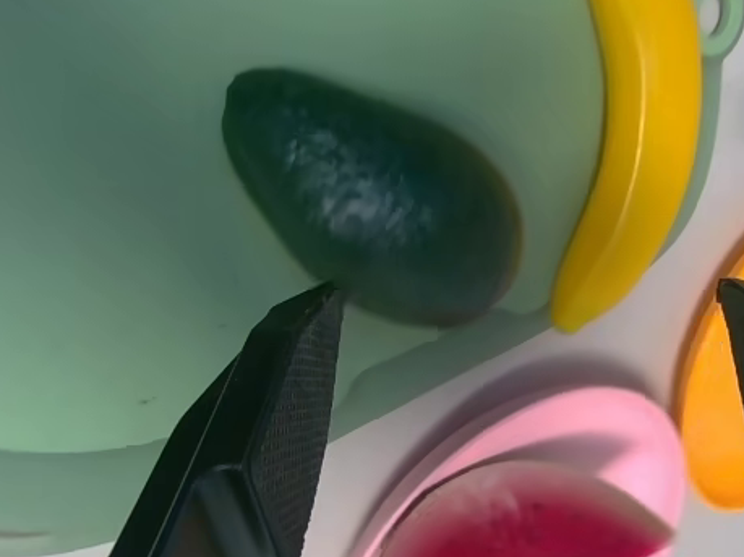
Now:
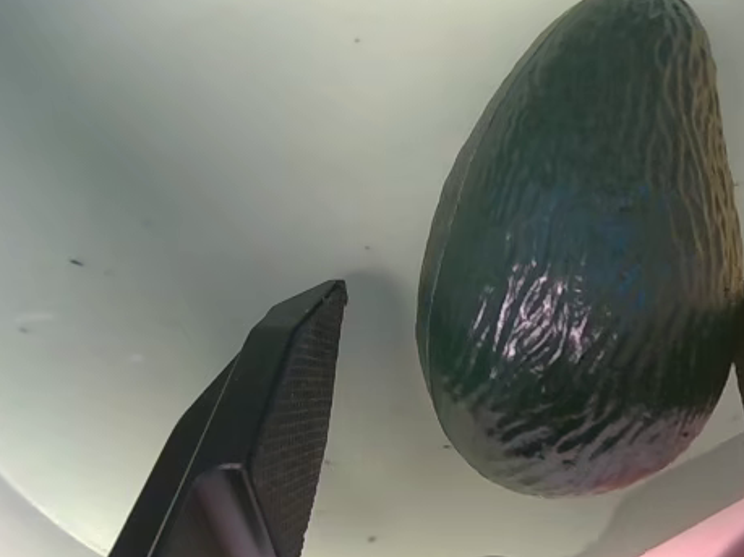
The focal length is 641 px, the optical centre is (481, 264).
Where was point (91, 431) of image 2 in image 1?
out of view
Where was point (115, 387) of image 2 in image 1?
out of view
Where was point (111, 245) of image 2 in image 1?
out of view
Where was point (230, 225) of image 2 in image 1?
[52, 125]
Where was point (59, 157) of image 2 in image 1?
out of view
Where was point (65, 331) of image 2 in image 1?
out of view
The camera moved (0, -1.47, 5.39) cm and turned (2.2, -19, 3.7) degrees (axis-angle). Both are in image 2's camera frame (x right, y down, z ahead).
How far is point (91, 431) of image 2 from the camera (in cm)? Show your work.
Match in image 1: out of view, so can't triangulate
Depth ~ 13.3 cm
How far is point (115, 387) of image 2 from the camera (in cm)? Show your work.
Match in image 1: out of view, so can't triangulate
Depth ~ 13.2 cm
